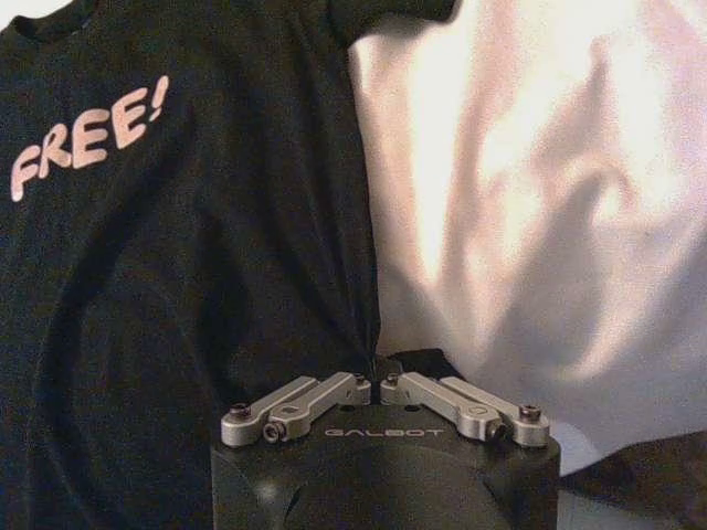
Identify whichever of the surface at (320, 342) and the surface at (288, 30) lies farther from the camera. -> Of the surface at (320, 342) and the surface at (288, 30), the more distant from the viewpoint is the surface at (288, 30).
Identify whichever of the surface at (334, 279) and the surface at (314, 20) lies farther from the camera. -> Of the surface at (334, 279) and the surface at (314, 20), the more distant from the viewpoint is the surface at (314, 20).
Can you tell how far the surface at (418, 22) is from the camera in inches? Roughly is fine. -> The photo places the surface at (418, 22) at a depth of 9 inches.
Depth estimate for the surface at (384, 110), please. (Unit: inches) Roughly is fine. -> The camera is separated from the surface at (384, 110) by 9 inches.
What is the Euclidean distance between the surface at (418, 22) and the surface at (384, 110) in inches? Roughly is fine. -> The surface at (384, 110) lies at a distance from the surface at (418, 22) of about 2 inches.
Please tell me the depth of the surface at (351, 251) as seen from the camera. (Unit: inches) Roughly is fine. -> The surface at (351, 251) lies at roughly 9 inches from the camera.
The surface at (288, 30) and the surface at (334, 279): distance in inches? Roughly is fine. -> The straight-line distance between the surface at (288, 30) and the surface at (334, 279) is 7 inches.
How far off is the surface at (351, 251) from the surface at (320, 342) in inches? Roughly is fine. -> Measured point to point, the surface at (320, 342) and the surface at (351, 251) are 2 inches apart.
